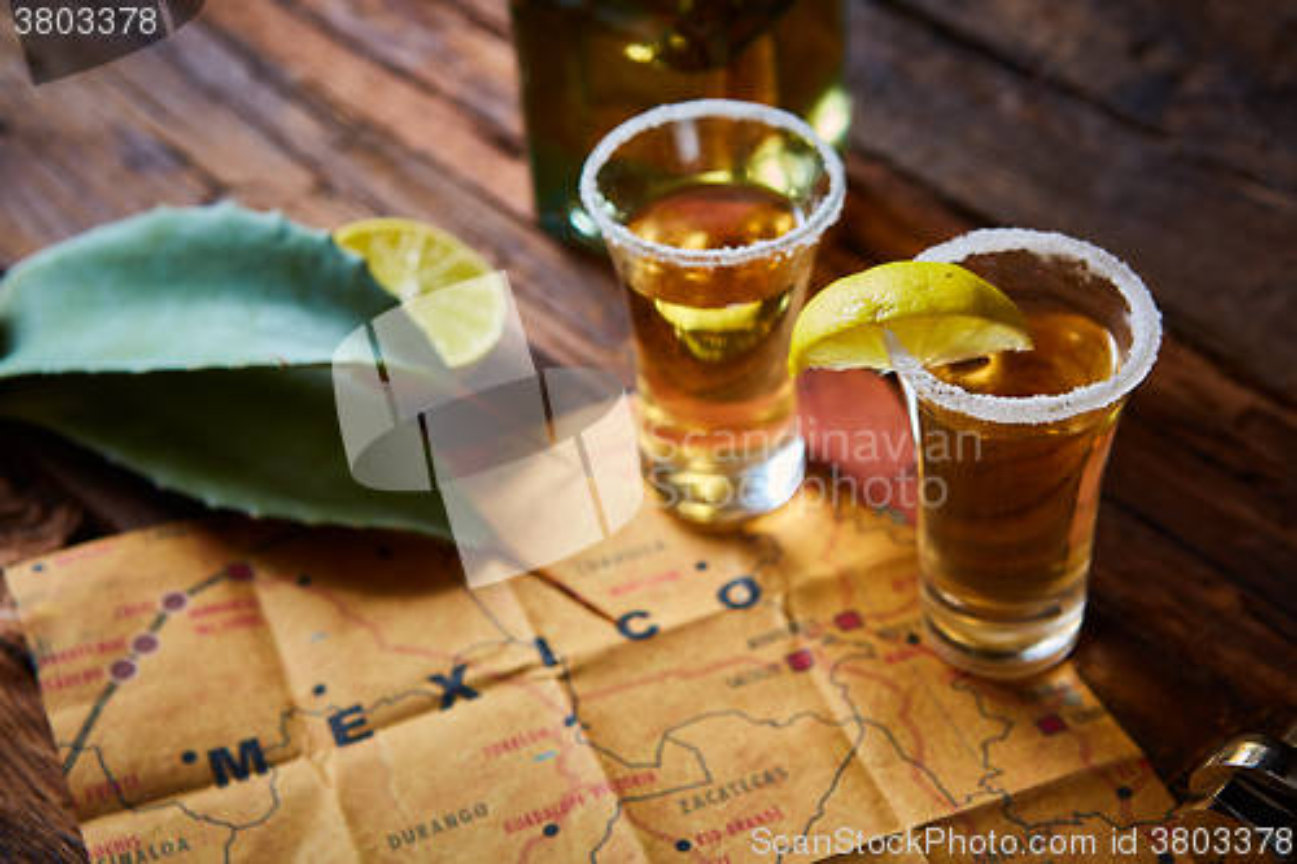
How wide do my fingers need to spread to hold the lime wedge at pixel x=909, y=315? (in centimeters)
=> My estimate is 1.9 cm.
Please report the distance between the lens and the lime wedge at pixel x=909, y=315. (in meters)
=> Close to 0.391 m.
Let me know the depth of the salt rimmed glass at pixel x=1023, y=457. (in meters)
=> Its depth is about 0.402 m.
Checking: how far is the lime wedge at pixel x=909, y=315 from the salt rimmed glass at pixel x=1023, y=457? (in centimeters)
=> Somewhere around 3.7 cm.
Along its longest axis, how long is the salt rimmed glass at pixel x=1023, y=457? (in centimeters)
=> Maybe 8.6 cm.
